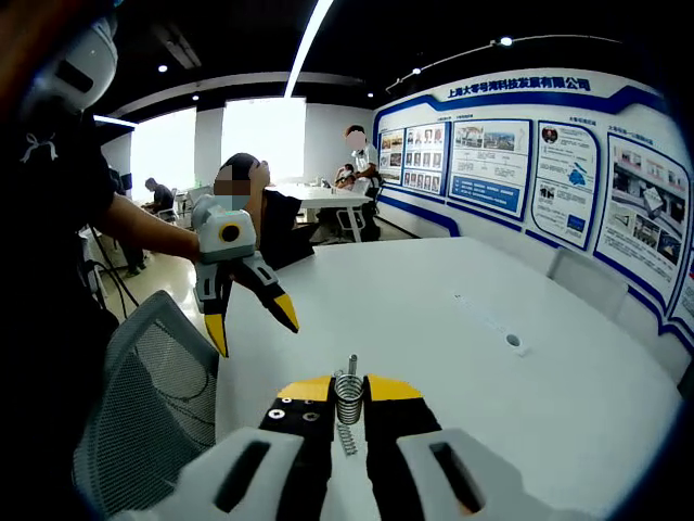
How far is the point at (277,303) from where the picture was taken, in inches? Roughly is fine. 10in.
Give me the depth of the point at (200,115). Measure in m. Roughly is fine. 3.02m.
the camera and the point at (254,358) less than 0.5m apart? Yes.
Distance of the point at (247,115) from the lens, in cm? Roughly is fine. 339cm.
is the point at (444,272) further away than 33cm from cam Yes.
